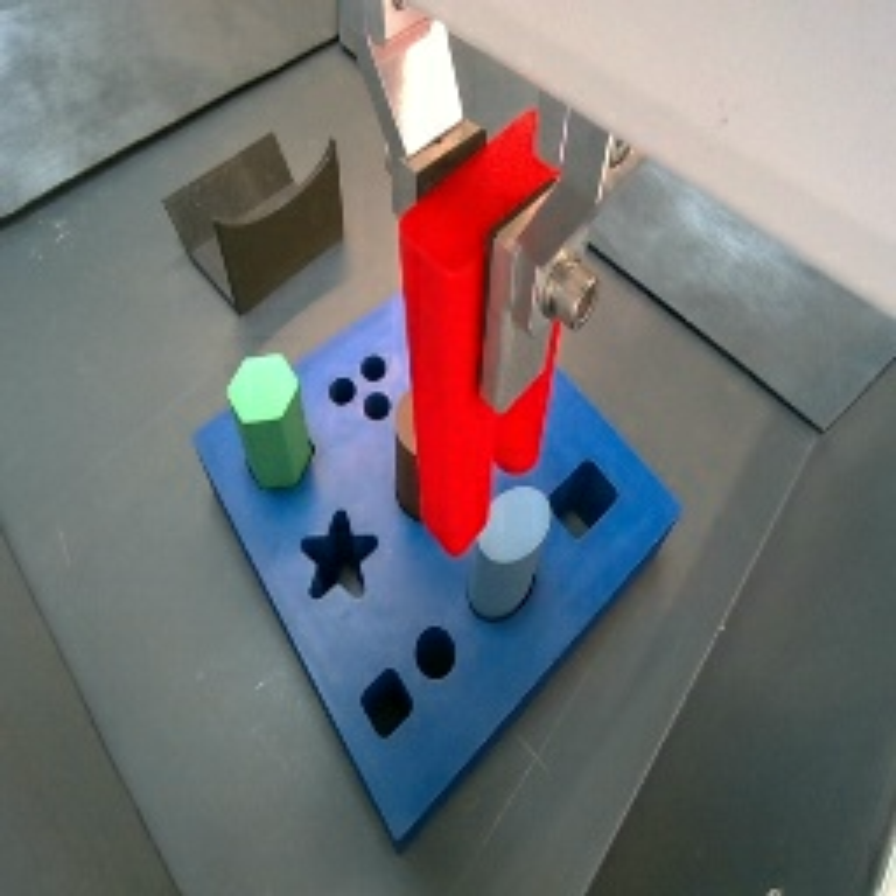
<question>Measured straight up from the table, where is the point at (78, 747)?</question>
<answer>roughly 1.6 cm</answer>
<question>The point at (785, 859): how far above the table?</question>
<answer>roughly 10.9 cm</answer>
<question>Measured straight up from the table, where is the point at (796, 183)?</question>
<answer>roughly 31.1 cm</answer>
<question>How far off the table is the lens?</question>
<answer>roughly 34.5 cm</answer>
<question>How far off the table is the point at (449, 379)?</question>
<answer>roughly 24.3 cm</answer>
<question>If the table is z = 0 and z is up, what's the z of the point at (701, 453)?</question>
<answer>roughly 0.0 cm</answer>
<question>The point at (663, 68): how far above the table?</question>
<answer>roughly 31.3 cm</answer>
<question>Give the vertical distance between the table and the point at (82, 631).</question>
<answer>roughly 0.0 cm</answer>
